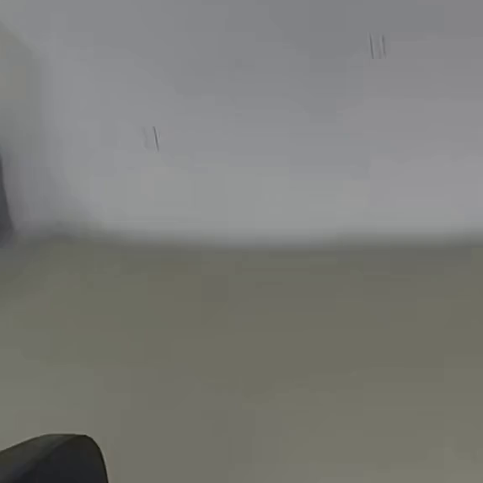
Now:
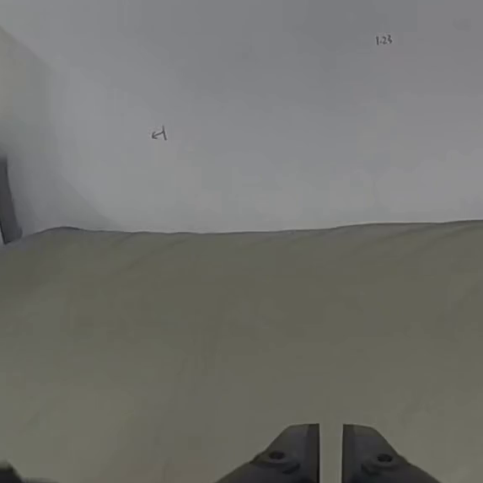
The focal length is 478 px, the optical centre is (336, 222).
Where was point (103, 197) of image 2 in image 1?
[94, 199]
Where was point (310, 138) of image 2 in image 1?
[301, 148]
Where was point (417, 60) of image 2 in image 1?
[412, 71]
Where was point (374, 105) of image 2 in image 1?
[367, 116]
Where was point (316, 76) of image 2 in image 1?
[309, 85]
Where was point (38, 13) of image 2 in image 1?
[35, 13]
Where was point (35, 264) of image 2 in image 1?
[23, 265]
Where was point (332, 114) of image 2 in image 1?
[324, 123]
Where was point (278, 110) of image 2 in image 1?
[270, 118]
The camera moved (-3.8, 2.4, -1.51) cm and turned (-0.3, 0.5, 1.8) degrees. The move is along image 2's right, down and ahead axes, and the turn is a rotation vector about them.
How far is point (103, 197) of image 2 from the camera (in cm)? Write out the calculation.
In image 1: (94, 199)
Lens distortion: too large to triangulate
Depth ≈ 134.8 cm
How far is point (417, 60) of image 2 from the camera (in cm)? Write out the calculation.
In image 1: (412, 71)
Lens distortion: too large to triangulate
Depth ≈ 114.5 cm
